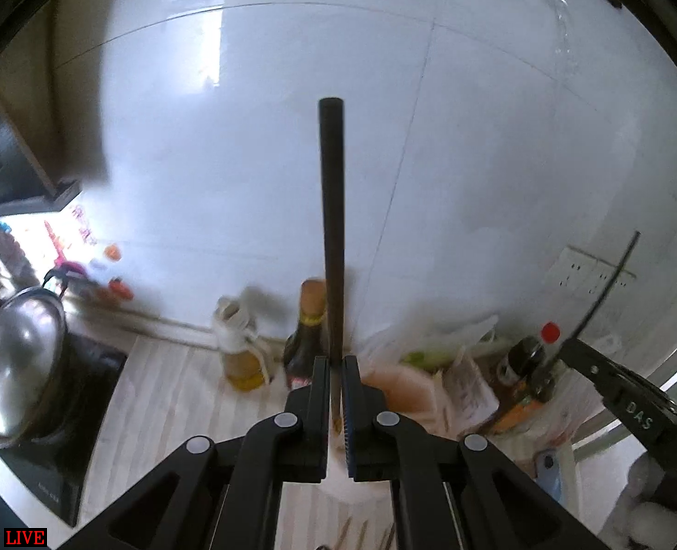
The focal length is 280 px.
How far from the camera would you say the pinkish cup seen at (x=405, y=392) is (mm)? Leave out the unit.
267
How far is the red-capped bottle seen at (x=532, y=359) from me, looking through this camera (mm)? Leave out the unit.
326
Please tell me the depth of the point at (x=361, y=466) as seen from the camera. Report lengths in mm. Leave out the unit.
62
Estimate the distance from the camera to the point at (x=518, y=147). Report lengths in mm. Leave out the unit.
195
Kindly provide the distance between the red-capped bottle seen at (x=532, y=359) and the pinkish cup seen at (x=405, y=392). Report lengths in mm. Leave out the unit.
221
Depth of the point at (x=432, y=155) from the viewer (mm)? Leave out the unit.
216
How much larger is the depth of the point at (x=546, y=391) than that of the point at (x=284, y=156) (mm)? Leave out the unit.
66
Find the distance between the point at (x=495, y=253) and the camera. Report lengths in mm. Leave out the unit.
282
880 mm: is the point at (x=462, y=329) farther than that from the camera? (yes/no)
No.
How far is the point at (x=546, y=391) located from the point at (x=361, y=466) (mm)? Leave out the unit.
389
